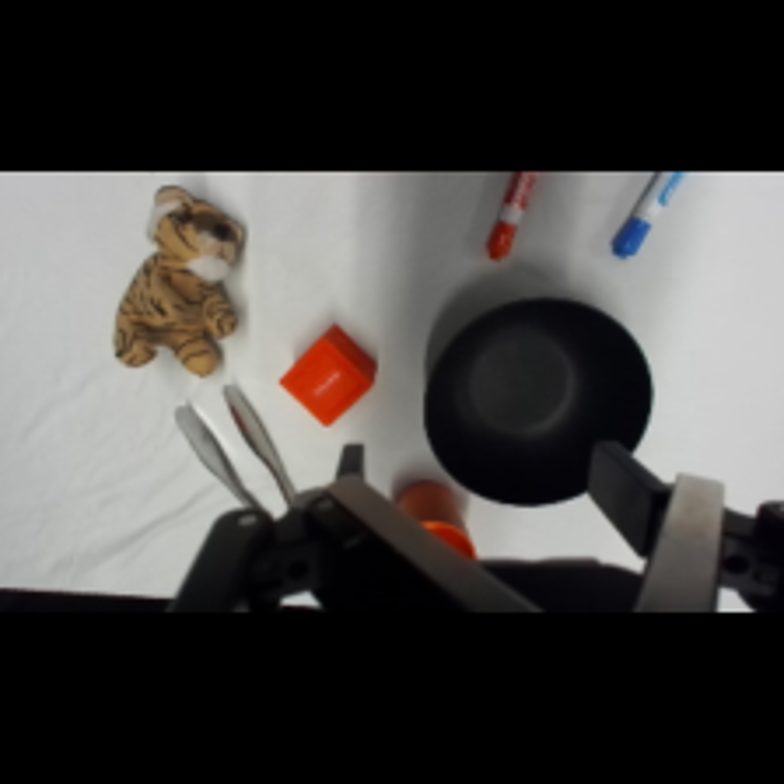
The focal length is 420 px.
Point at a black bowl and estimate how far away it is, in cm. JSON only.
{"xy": [540, 393], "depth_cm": 39.2}
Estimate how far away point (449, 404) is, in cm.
38.7
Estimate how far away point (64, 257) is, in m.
0.370
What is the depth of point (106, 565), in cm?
48.1
